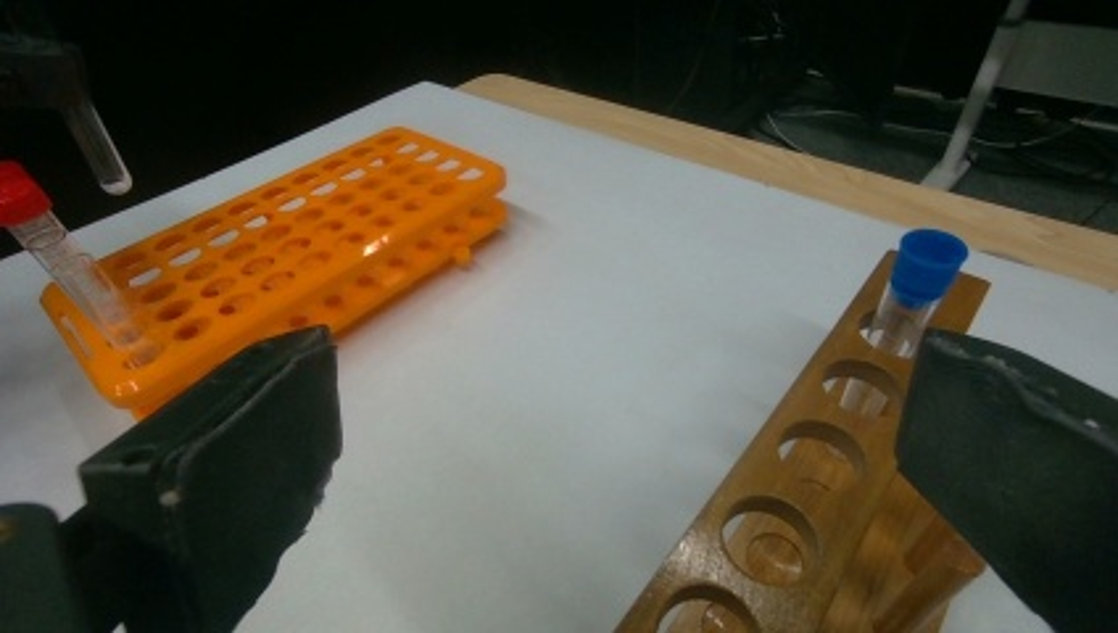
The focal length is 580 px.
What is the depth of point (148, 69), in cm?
92.5
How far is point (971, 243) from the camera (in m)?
0.381
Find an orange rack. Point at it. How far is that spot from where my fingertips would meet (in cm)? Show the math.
Where the fingertips would meet: pixel (603, 349), depth: about 11.2 cm
Orange rack: pixel (288, 259), depth: about 30.9 cm
Forward = object depth - fingertip depth = 30.9 - 11.2 = 19.7 cm
Right of the fingertips: about -15.4 cm
Down from the fingertips: about -3.7 cm
Total distance = sqrt(forward^2 + right^2 + down^2) = sqrt(19.7^2 + (-15.4)^2 + (-3.7)^2) = 25.3 cm
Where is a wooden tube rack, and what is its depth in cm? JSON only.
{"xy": [816, 547], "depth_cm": 13.9}
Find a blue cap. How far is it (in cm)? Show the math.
Location: (934, 254)
Opposite edges: (906, 304), (941, 234)
Size in the image = sqrt((941 - 906)^2 + (304 - 234)^2) = 78 px
Physical size: about 2.1 cm
Distance = focal length * physical size / size in the image = 580 * 2.1 / 78 = 15.6 cm
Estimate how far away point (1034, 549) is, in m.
0.065
